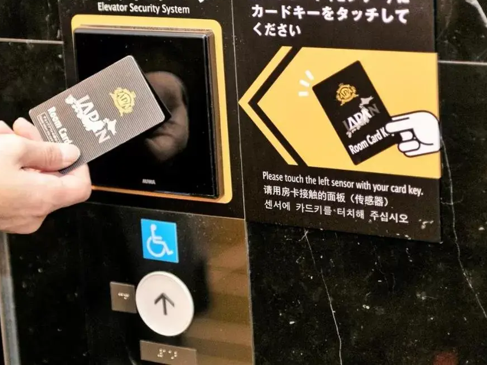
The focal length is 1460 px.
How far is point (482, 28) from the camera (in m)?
0.84
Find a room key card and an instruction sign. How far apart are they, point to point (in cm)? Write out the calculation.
Room key card: pixel (100, 112), depth ≈ 95.1 cm
Instruction sign: pixel (339, 101), depth ≈ 89.0 cm
Offset in the image plane ≈ 14.8 cm
Depth offset = 95.1 − 89.0 = 6.1 cm
Total distance = √(offset in the image plane² + depth offset²) = √(14.8² + 6.1²) = 16.0 cm
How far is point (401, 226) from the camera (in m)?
0.89
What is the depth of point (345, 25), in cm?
87.8
